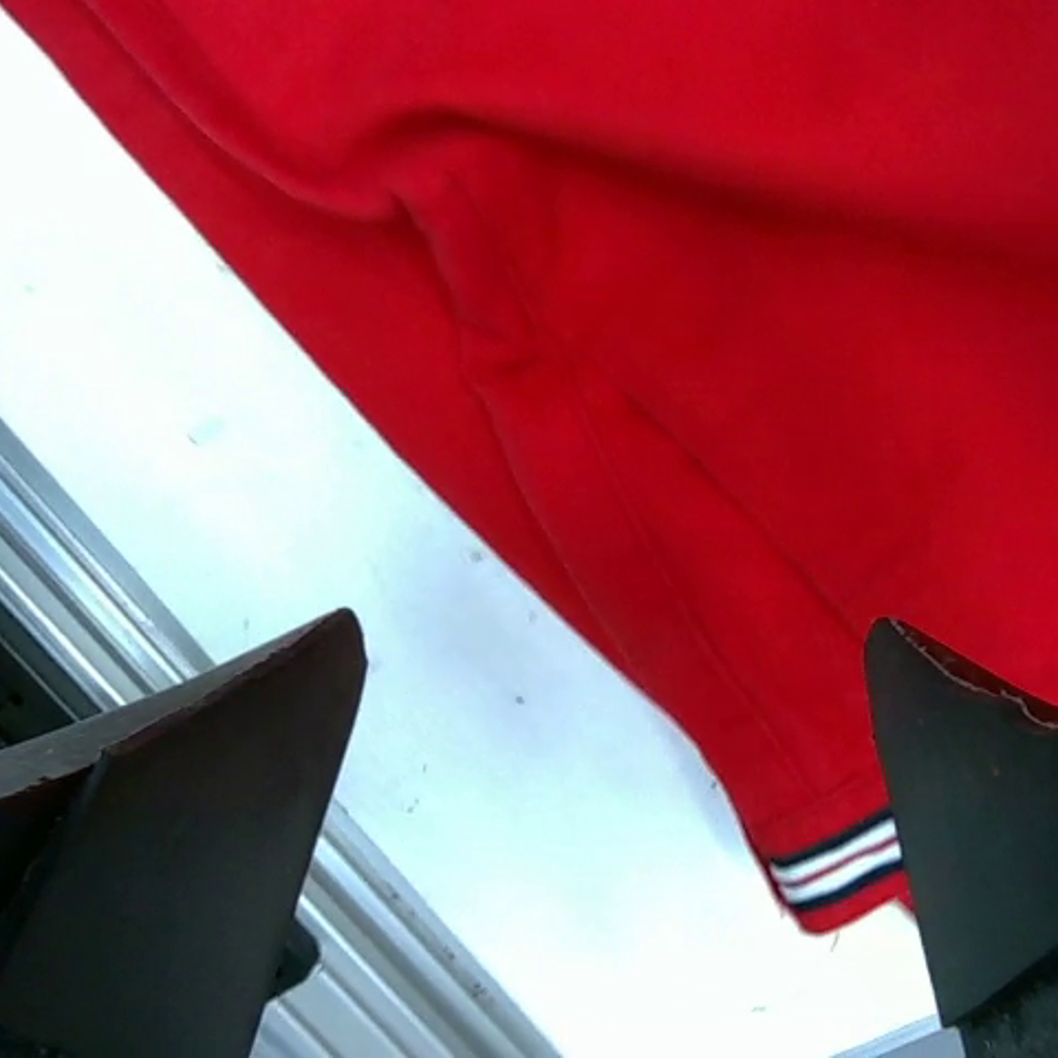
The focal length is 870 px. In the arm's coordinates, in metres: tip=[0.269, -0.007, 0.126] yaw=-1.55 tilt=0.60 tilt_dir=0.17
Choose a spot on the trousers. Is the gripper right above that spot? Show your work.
Trousers: at (869, 265)
Where the gripper would land: (660, 510)
Error right in the image ≈ 0.051 m
Error up in the image ≈ 0.063 m
Image right, in the arm's axes = (cos(yaw), sin(yaw)) = (cos(-1.55), sin(-1.55)) = (0.021, -1.000)
Image up, in the arm's axes = (-sin(yaw), cos(yaw)) = (1.000, 0.021)
Move = error right · image right + error up · image up = 0.051 · (0.021, -1.000) + 0.063 · (1.000, 0.021) = (0.064, -0.050) m
New position = tip + move = (0.269, -0.007) + (0.064, -0.050) = (0.333, -0.057) m
Length of the move = √(0.064² + (-0.050)²) = 0.081 m
Lined up (within 0.02 m)? 0.081 ≥ 0.02, so no
